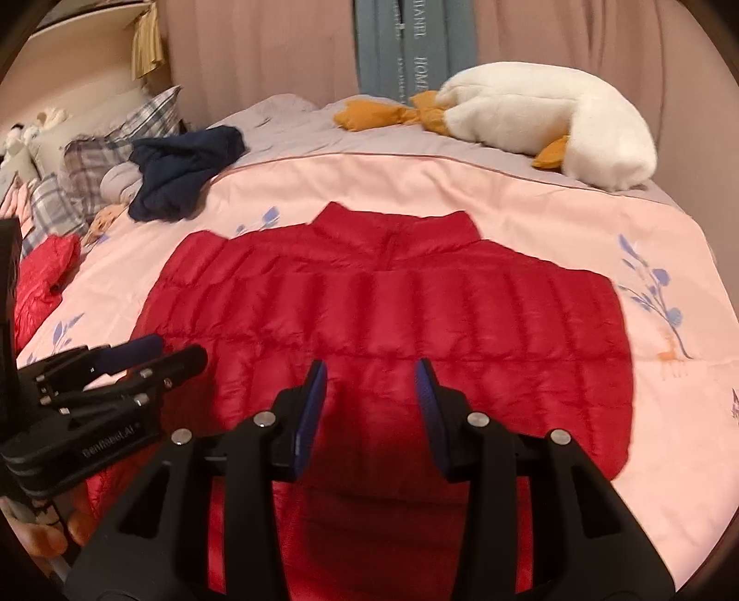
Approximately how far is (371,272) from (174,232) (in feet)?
1.46

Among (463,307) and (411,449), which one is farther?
(463,307)

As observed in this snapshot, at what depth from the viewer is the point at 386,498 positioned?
4.48 inches

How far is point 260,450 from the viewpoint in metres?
0.06

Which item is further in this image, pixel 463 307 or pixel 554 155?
pixel 554 155

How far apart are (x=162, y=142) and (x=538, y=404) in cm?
74.6

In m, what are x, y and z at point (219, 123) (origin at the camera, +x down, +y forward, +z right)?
(-0.651, 0.832, -0.579)

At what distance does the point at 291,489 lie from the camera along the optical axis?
0.420ft

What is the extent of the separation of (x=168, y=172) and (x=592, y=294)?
67.3cm

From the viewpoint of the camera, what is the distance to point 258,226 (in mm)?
397

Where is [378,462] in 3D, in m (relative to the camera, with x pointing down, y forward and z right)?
(0.083, 0.122, 0.004)

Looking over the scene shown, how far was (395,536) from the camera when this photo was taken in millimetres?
105

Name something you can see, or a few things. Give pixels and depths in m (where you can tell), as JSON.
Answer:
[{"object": "white plush goose", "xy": [554, 124], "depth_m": 0.352}, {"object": "crumpled navy garment", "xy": [184, 170], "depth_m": 0.434}, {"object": "pink printed bed cover", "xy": [669, 416]}]

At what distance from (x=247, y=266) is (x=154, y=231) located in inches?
15.36

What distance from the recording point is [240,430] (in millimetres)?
68

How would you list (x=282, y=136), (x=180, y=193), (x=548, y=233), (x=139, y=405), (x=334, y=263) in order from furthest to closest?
1. (x=282, y=136)
2. (x=180, y=193)
3. (x=548, y=233)
4. (x=334, y=263)
5. (x=139, y=405)

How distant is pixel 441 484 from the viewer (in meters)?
0.11

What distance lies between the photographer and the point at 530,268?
0.19m
